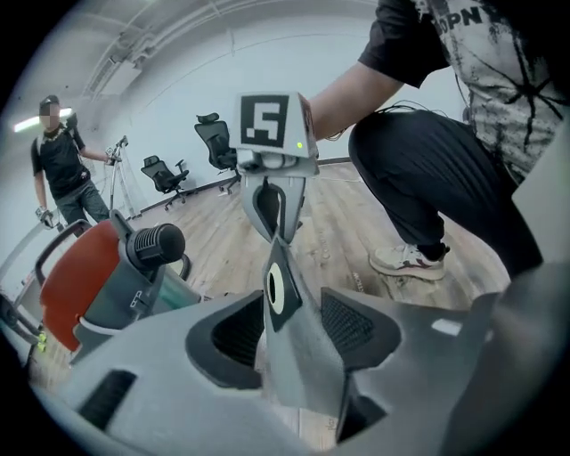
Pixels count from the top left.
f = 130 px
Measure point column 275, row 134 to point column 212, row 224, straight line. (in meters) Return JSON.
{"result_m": 1.131}

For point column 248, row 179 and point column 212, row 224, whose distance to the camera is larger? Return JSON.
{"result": "point column 212, row 224"}

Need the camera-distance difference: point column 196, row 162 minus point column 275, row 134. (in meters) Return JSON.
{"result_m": 2.022}

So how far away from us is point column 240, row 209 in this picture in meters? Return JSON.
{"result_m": 1.196}

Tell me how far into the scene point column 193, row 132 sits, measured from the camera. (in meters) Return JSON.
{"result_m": 1.819}

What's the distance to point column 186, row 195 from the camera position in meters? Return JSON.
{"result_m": 2.462}

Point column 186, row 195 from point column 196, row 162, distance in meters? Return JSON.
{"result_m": 0.778}

